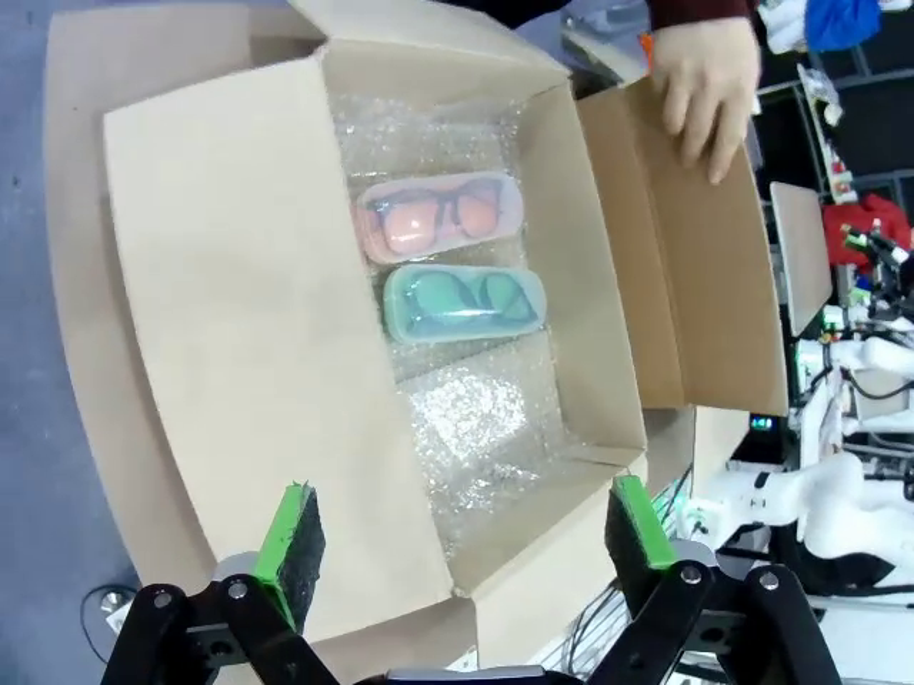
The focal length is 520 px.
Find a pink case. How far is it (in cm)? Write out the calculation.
Position in the image: (410, 217)
Endpoints: (430, 177), (447, 248)
Span in the image = √((447 - 430)² + (248 - 177)²) = 73 px
Physical span ≈ 5.9 cm
Depth = focal length · physical span / span in the image = 520 · 5.9 / 73 = 42.0 cm
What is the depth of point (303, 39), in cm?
35.2
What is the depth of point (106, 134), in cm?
22.6
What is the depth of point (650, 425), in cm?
66.3
